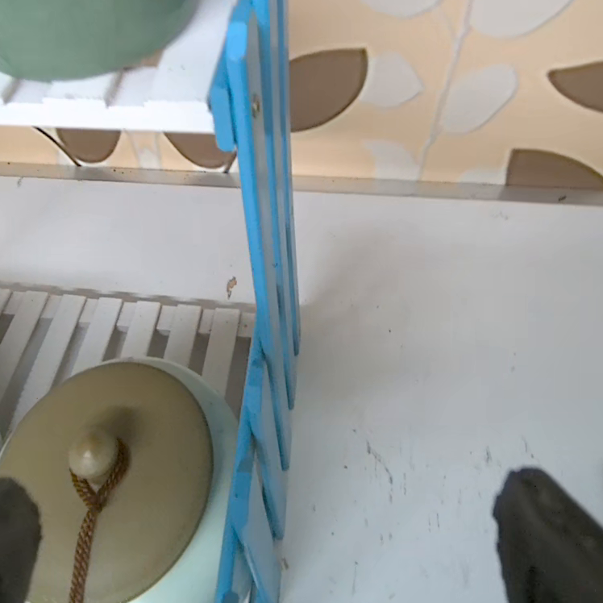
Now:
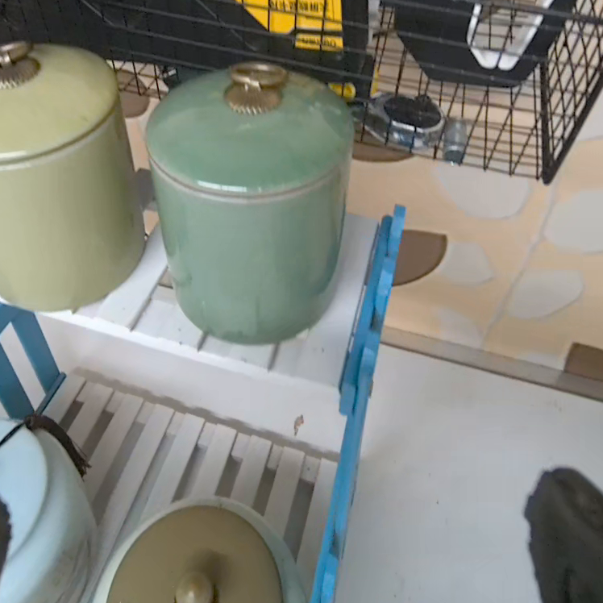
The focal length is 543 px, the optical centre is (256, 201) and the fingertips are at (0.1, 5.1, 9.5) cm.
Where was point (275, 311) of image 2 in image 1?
[100, 18]
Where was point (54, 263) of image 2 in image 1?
out of view
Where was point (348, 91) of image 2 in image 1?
out of view
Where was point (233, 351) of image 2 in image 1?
[54, 90]
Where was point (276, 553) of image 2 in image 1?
[200, 396]
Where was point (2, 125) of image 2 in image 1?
out of view
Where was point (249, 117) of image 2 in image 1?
out of view
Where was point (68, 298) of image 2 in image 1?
out of view
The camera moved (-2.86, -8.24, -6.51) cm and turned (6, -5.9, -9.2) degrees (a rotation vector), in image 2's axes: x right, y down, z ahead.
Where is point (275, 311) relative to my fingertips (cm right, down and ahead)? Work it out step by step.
Match in image 1: (100, 18)
Lens distortion: small
Corrected for the turn = (100, 18) rotated by (-6, 5.9, 9.2) degrees = (188, 65)
Parallax in y = 65 - 311 = -246 px
Pixels from centre = 65 - 201 = -136 px
Depth = (focal length · move down - pixels from centre · move ahead) / parallax = (543 · (-8.24) - (-136) · (-6.51)) / (-246) = (-4474.32 - 885.36) / (-246) = -5359.68 / (-246) = 21.8 cm
Right of the camera ≈ 0.8 cm
Down from the camera ≈ 4.1 cm
Offset = (right, down, depth) - fingertips = (0.8, 4.1, 21.8) - (0.1, 5.1, 9.5) = (0.7, -1.0, 12.3) cm
If I closed now, would that point be between the fingertips? no
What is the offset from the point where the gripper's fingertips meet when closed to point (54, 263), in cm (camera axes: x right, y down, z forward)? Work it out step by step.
Match in image 1: out of view, so can't triangulate
Depth ≈ 23.5 cm
Right of the camera ≈ -8.8 cm
Down from the camera ≈ 2.5 cm
Offset = (right, down, depth) - fingertips = (-8.8, 2.5, 23.5) - (0.1, 5.1, 9.5) = (-8.9, -2.6, 14.0) cm
If I closed now, would that point be between the fingertips? no
